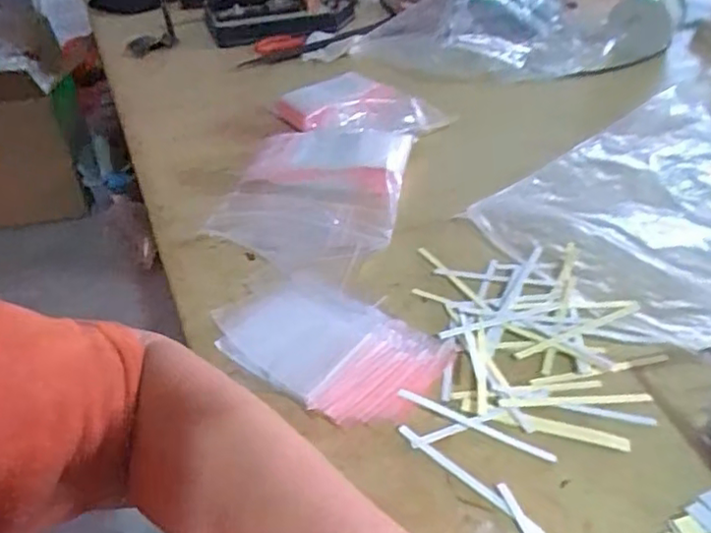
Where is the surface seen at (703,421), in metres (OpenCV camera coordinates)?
(0.211, 0.094, 0.400)

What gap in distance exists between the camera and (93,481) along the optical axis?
282 mm

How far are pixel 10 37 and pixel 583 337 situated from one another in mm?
1597

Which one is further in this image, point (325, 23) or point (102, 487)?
point (325, 23)

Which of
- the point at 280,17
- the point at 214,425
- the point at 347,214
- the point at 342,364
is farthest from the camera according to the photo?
the point at 280,17

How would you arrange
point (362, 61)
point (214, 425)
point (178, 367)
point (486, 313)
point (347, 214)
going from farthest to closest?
point (362, 61) → point (347, 214) → point (486, 313) → point (178, 367) → point (214, 425)

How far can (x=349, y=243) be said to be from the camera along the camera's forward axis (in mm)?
523

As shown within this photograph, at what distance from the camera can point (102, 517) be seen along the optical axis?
3.545ft

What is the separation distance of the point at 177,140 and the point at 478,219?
39.6cm

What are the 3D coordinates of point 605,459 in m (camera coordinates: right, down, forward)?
(0.145, 0.113, 0.380)

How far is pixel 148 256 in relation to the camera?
1.57 m

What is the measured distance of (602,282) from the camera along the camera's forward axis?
503 mm

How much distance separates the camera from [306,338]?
0.44 m

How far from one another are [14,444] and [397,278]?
32.4 centimetres

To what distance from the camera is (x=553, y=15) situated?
33.60 inches

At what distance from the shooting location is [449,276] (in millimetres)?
502

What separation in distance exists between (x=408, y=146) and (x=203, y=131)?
0.25 meters

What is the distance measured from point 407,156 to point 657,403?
12.26 inches

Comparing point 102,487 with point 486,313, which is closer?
point 102,487

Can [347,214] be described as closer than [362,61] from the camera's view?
Yes

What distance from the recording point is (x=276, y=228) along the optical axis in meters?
0.53

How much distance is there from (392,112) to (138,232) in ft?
3.90

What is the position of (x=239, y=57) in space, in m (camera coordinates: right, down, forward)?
(-0.161, -0.290, 0.868)
